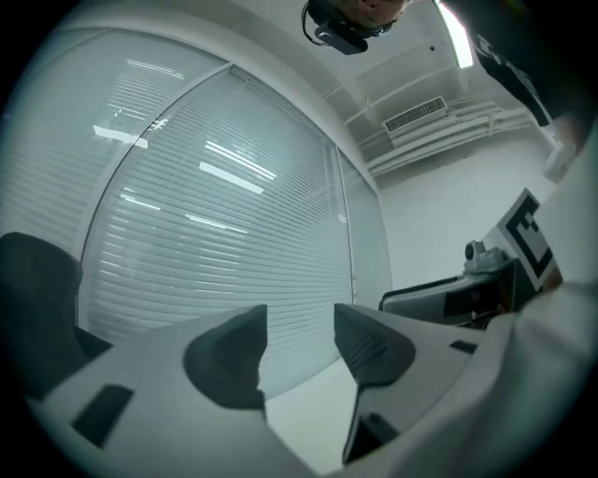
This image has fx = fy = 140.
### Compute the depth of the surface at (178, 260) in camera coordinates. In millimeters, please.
271mm.

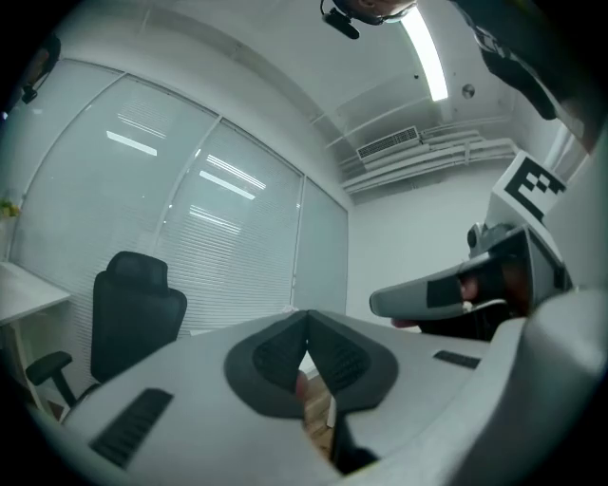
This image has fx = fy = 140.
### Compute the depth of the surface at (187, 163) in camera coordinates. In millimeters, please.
727mm.

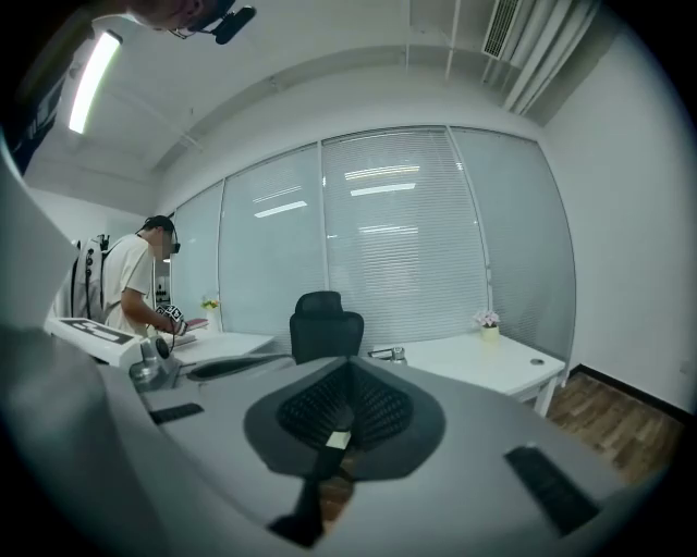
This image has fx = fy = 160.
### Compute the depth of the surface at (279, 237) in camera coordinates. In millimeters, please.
1174mm.

